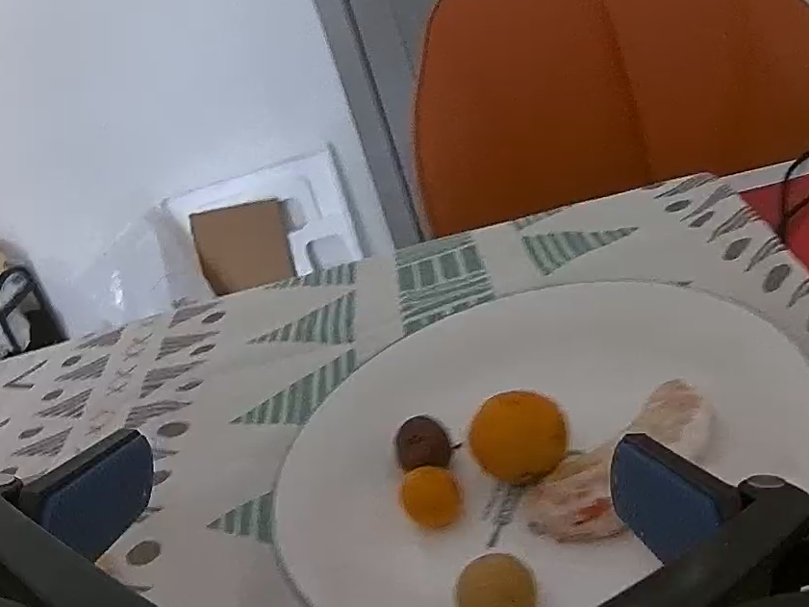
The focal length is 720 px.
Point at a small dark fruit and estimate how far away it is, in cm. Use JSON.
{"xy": [421, 441], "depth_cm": 29.0}
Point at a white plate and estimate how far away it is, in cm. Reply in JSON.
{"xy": [693, 331], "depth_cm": 28.5}
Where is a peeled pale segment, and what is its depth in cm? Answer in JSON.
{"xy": [674, 412], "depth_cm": 25.8}
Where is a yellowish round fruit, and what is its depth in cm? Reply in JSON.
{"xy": [494, 590], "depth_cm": 20.8}
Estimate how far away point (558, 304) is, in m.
0.330
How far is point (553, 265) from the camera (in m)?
0.429
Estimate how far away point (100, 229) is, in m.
1.847
